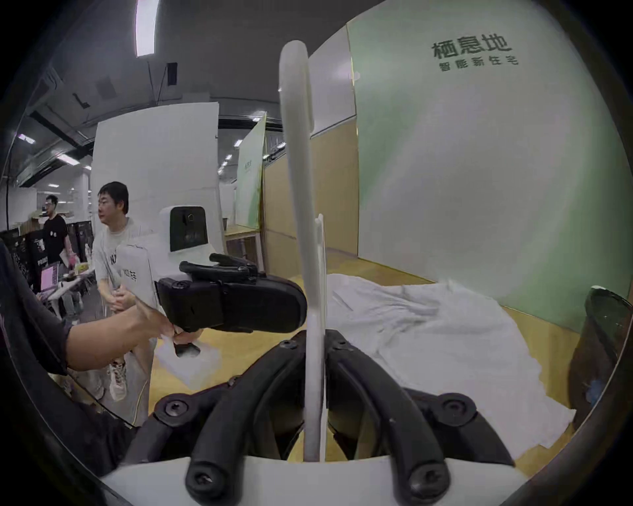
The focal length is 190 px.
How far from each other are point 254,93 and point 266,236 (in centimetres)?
559.7

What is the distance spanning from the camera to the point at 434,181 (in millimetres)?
486

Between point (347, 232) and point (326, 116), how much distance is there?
25.70 inches

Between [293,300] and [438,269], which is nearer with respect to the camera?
[293,300]

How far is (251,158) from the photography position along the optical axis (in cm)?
205.4

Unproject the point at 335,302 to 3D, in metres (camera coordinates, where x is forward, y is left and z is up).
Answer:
(0.466, -0.049, -0.124)

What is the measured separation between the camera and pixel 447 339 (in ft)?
0.952

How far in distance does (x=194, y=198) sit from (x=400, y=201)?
4.755 feet

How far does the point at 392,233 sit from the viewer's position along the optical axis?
0.666m

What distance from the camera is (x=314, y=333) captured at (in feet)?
0.310

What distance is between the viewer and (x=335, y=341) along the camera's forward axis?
0.302 ft

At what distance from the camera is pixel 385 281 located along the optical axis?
0.600m

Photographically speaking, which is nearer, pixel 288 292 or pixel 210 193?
pixel 288 292

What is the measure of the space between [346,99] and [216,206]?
1226mm

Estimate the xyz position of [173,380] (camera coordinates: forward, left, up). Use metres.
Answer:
(0.218, 0.255, -0.228)

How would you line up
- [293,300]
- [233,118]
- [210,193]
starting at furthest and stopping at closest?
[233,118] → [210,193] → [293,300]

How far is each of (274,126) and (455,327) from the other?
6541 mm

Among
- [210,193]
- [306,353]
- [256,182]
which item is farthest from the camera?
[256,182]

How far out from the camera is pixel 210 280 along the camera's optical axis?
11.5cm

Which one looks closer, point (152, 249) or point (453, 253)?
point (152, 249)

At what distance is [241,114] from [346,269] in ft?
20.648

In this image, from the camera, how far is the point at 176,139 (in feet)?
3.407

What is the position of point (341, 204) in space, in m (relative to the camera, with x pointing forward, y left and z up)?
(0.877, -0.118, 0.238)
